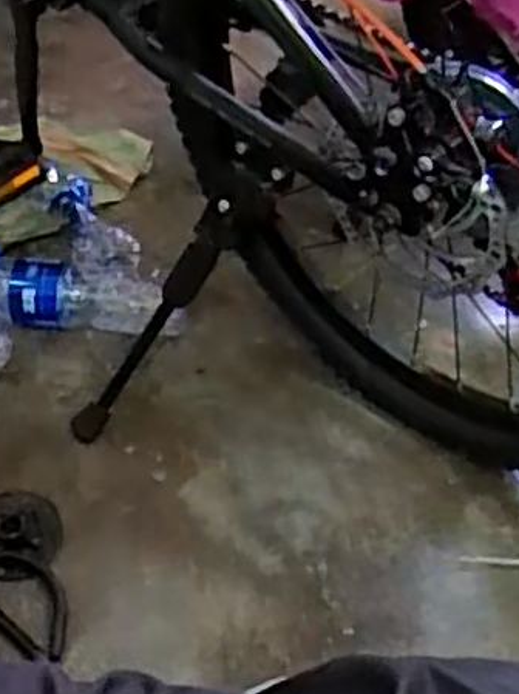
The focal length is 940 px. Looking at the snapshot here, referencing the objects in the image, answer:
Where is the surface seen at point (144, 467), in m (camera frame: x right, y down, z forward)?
(-0.098, 0.103, 0.802)

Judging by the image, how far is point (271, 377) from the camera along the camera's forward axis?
2.884ft

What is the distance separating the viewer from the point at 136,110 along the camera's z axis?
47.90 inches

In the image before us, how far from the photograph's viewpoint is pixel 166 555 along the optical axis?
74.0cm

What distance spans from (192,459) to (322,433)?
0.383 ft

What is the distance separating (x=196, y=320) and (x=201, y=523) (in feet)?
0.74

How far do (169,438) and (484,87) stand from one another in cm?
38.9

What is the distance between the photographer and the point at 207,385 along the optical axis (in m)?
0.86

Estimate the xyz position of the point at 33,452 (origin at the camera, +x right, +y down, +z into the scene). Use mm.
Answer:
(-194, 90, 803)

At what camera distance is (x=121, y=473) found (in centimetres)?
79.6

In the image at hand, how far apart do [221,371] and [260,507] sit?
6.08 inches

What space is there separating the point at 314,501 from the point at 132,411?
18.2 cm

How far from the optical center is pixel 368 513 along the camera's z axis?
2.536 feet

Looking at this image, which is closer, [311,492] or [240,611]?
[240,611]

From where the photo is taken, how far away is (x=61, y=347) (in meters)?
0.90

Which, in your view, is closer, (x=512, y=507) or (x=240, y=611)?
(x=240, y=611)

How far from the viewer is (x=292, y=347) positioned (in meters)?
0.91

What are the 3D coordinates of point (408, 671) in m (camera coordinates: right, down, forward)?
(0.057, 0.125, 0.363)

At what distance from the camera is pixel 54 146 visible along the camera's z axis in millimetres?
1025

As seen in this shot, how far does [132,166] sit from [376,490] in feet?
1.56
